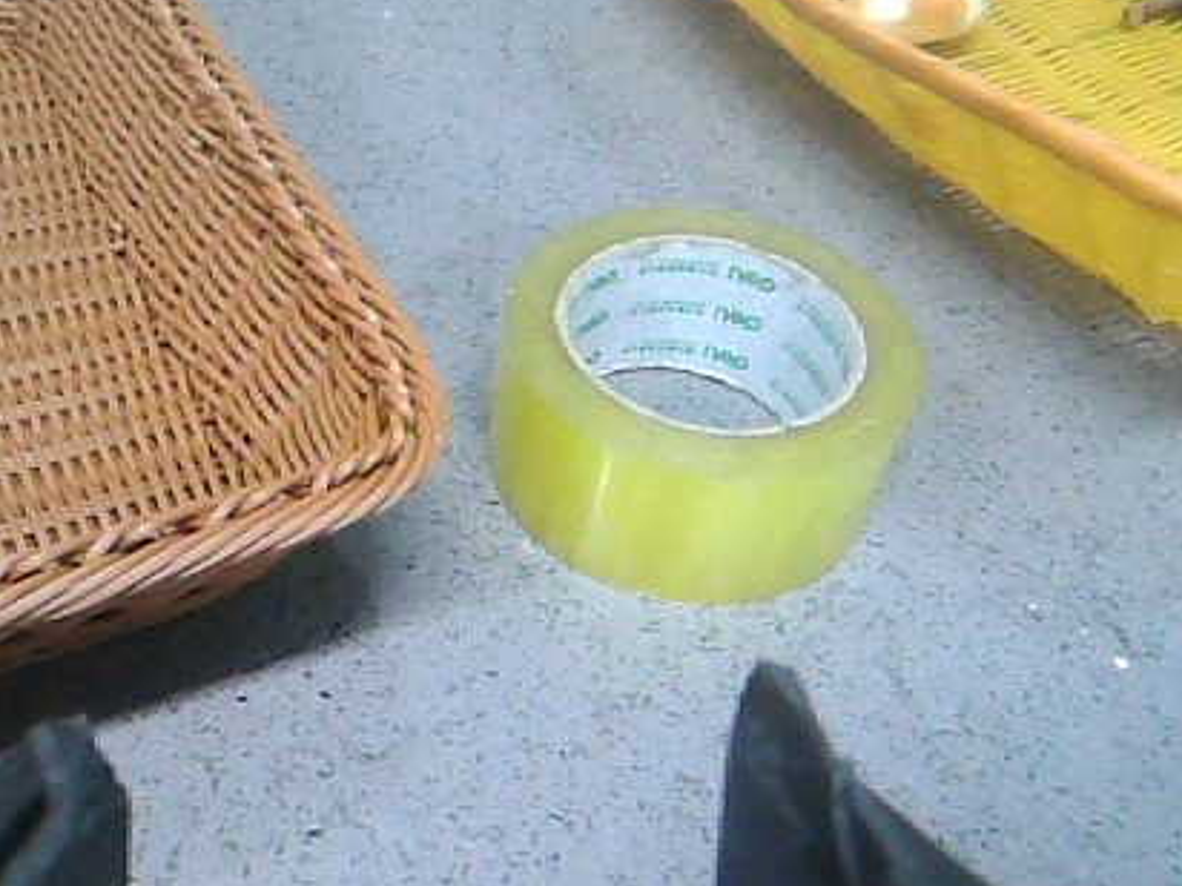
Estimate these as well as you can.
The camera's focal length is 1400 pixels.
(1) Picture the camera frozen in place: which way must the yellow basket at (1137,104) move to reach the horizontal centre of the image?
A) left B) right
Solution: A
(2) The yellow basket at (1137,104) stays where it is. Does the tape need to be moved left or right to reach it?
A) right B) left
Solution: A
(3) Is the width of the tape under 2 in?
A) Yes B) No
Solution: B
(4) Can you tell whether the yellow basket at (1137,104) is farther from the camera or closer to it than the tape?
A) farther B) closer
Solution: A
